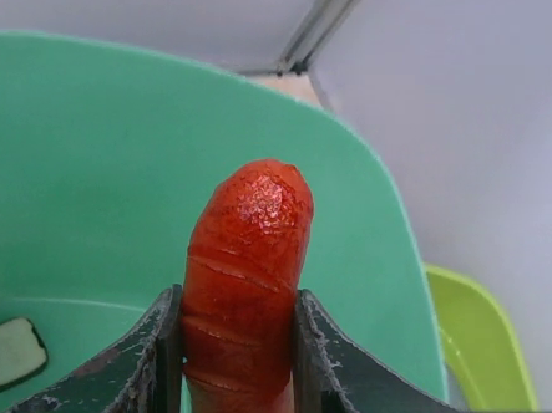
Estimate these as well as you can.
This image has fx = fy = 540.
Can you tell if the surface at 216,396 is more than 30 centimetres away from the camera?
Answer:
No.
Can you tell if the surface at 373,389 is more than 3 centimetres away from the camera?
Answer:
Yes.
Can you tell if the surface at 454,16 is more than 40 centimetres away from the camera?
Answer:
Yes.
Can you tell if the surface at 40,337 is more than 63 centimetres away from the camera?
Answer:
No.
Can you tell if the surface at 104,78 is more than 10 centimetres away from the camera?
Answer:
Yes.
